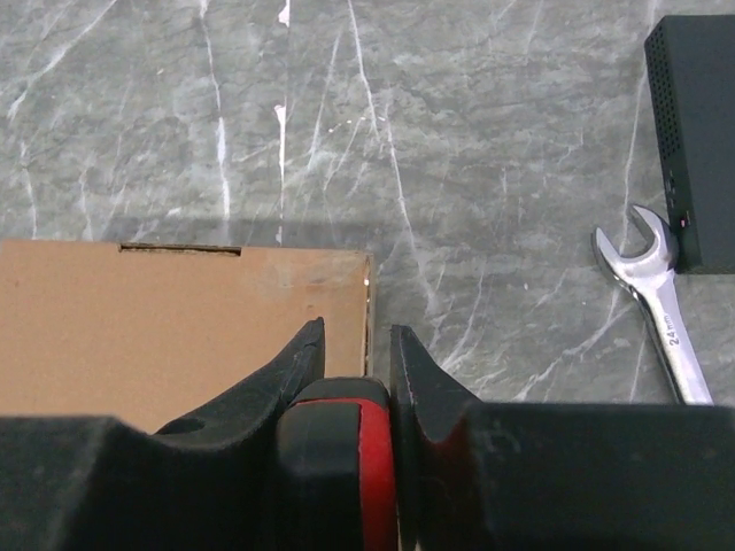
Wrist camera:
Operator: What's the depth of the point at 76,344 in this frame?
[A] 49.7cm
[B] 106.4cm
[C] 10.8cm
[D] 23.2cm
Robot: D
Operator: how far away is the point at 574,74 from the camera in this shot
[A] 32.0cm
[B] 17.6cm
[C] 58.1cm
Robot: A
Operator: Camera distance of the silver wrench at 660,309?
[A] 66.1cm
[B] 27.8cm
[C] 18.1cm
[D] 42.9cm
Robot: B
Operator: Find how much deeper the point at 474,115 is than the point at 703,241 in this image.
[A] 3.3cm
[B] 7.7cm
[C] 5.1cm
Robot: C
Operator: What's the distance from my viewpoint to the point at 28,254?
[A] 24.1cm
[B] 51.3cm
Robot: A
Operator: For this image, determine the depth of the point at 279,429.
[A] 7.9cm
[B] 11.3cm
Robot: A
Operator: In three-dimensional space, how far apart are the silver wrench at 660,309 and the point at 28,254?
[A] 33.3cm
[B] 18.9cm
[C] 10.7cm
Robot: A
